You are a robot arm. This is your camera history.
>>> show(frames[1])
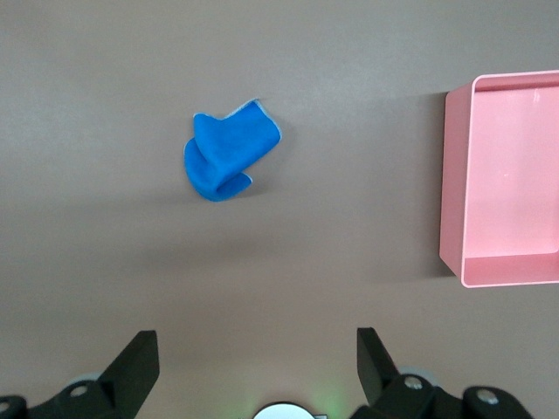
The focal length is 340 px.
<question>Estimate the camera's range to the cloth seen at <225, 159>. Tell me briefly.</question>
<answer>I'd say 52.1 centimetres.</answer>
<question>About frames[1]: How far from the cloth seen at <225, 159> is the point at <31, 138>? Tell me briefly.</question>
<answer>About 37.0 centimetres apart.</answer>
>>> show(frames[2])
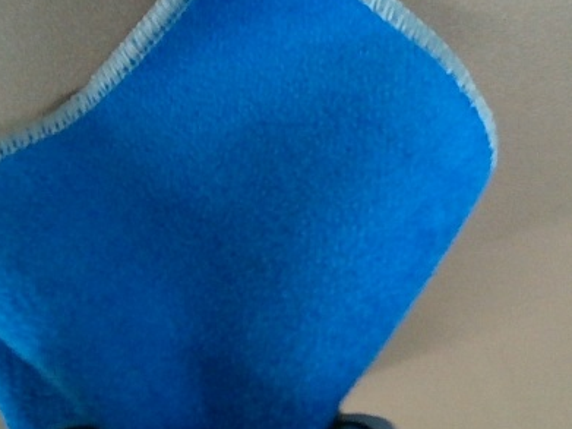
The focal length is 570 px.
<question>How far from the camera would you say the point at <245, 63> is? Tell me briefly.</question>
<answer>Estimated at 13.1 centimetres.</answer>
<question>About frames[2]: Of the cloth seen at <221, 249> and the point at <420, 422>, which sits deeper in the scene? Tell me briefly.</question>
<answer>It would be the point at <420, 422>.</answer>
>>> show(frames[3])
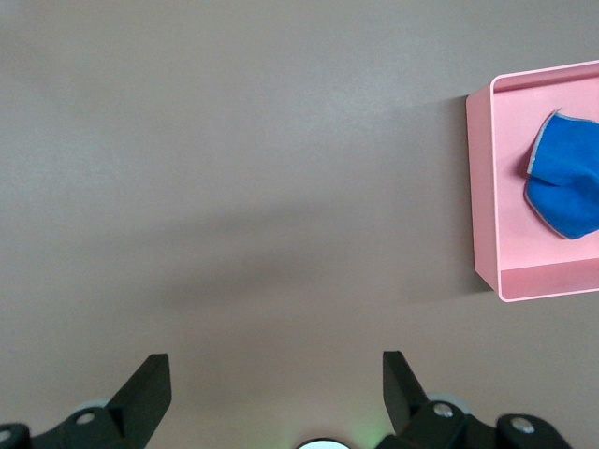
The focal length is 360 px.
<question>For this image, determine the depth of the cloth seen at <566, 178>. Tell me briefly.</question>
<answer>53.6 centimetres.</answer>
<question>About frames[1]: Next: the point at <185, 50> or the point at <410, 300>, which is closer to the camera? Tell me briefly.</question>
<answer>The point at <185, 50> sits closer.</answer>
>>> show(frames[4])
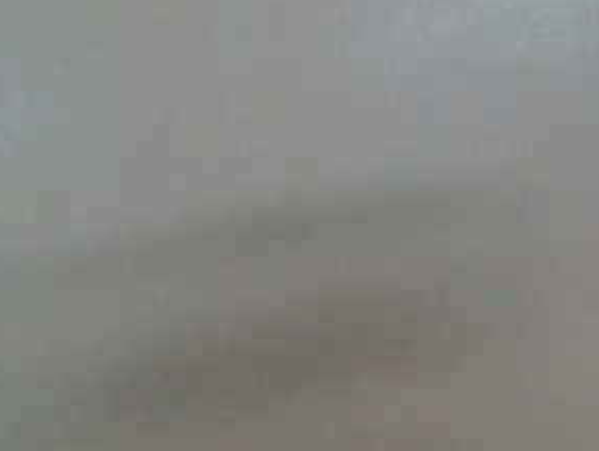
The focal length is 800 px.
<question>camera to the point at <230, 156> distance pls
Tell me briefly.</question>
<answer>63.4 centimetres.</answer>
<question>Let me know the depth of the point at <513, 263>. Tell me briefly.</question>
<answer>It's roughly 60.9 centimetres from the lens.</answer>
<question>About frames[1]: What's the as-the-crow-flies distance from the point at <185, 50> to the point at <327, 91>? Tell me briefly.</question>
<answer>They're about 24.6 centimetres apart.</answer>
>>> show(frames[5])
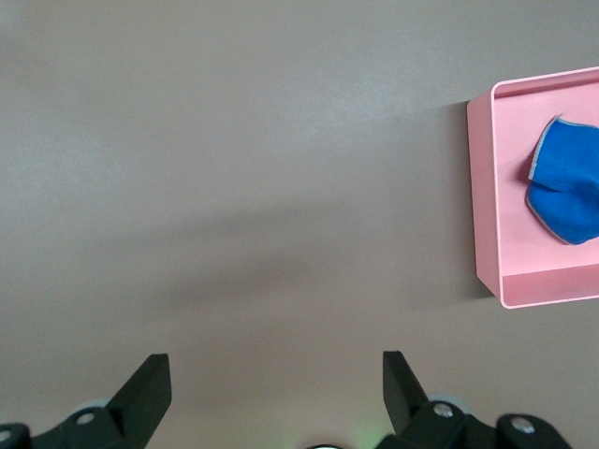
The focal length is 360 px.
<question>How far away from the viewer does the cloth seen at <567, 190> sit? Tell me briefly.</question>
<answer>I'd estimate 54.4 centimetres.</answer>
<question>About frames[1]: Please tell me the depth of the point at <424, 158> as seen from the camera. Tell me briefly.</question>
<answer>Maybe 59.2 centimetres.</answer>
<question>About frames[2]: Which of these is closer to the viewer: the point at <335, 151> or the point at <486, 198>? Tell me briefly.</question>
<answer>That would be the point at <335, 151>.</answer>
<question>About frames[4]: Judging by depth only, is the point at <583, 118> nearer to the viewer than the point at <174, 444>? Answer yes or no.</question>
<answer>Yes</answer>
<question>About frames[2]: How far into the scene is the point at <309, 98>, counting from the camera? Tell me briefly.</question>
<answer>It's 13.1 centimetres away.</answer>
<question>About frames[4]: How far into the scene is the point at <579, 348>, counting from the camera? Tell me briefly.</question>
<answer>I'd estimate 61.2 centimetres.</answer>
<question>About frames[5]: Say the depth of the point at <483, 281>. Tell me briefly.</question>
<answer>Around 59.4 centimetres.</answer>
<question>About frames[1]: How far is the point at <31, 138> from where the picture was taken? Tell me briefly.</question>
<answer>About 59.4 centimetres from the camera.</answer>
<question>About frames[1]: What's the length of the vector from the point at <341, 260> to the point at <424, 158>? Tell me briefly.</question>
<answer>Best guess: 23.7 centimetres.</answer>
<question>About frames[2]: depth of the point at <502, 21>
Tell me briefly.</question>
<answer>14.3 centimetres, roughly.</answer>
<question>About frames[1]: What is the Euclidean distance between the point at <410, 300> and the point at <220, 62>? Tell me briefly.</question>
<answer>About 55.6 centimetres apart.</answer>
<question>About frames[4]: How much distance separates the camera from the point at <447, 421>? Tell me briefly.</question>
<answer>Depth: 64.2 centimetres.</answer>
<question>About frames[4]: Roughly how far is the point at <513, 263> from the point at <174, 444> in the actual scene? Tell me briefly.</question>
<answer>Somewhere around 31.9 centimetres.</answer>
